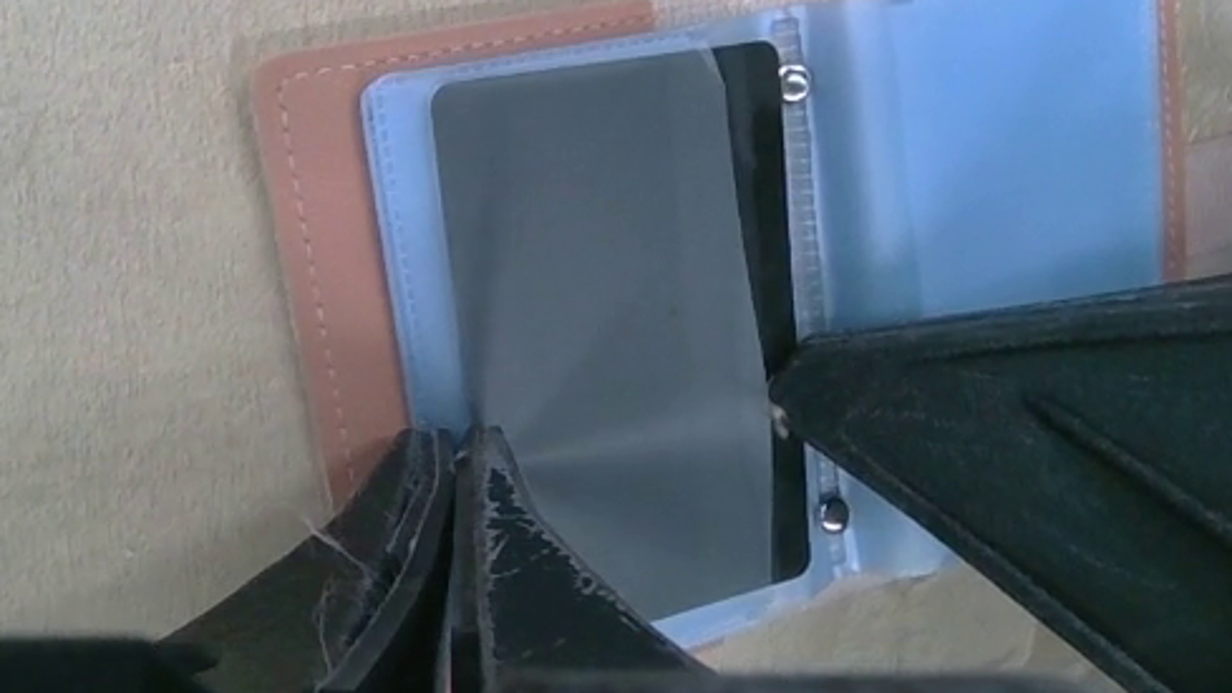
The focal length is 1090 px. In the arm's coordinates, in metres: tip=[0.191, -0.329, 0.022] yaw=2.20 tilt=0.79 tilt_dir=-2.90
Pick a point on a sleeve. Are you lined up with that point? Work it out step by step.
Sleeve: pixel (406, 235)
Spot straight below the gripper: (433, 433)
Offset right in the picture ≈ -0.005 m
Offset up in the picture ≈ 0.029 m
Picture right, in the arm's axes = (cos(yaw), sin(yaw)) = (cos(2.20), sin(2.20)) = (-0.589, 0.808)
Picture up, in the arm's axes = (-sin(yaw), cos(yaw)) = (-0.808, -0.589)
Move = offset right × picture right + offset up × picture up = -0.005 × (-0.589, 0.808) + 0.029 × (-0.808, -0.589) = (-0.020, -0.021) m
New position = tip + move = (0.191, -0.329) + (-0.020, -0.021) = (0.171, -0.350) m
Length of the move = √((-0.020)² + (-0.021)²) = 0.029 m
Lined up (within 0.02 m)? 0.029 ≥ 0.02, so no
